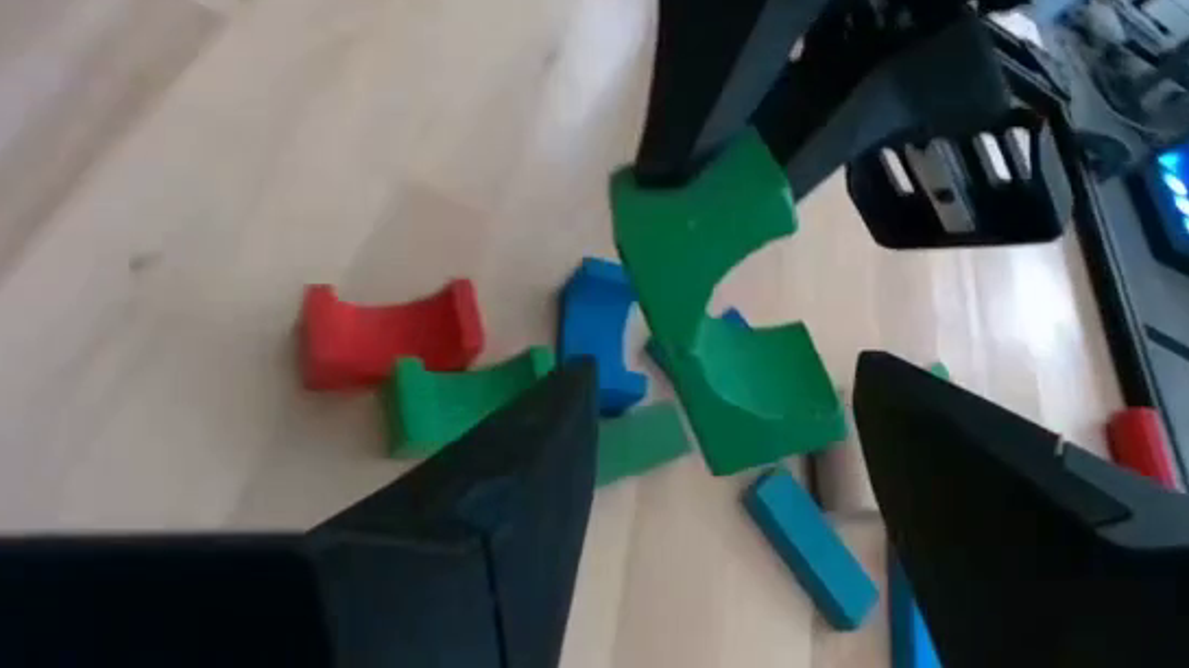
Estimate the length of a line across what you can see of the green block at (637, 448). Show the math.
Real size ≈ 2.5 cm
Edges: (627, 414), (645, 472)
Apparent size = √((645 − 627)² + (472 − 414)²) = 61 px
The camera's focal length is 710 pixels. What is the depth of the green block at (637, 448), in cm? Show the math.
Depth = focal length × real size ÷ apparent size = 710 × 2.5 ÷ 61 = 29.1 cm
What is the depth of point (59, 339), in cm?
22.6
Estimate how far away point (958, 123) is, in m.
0.17
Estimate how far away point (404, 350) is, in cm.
26.7
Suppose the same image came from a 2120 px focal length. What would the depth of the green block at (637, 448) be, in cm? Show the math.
Depth = focal length × real size ÷ apparent size = 2120 × 2.5 ÷ 61 = 86.9 cm
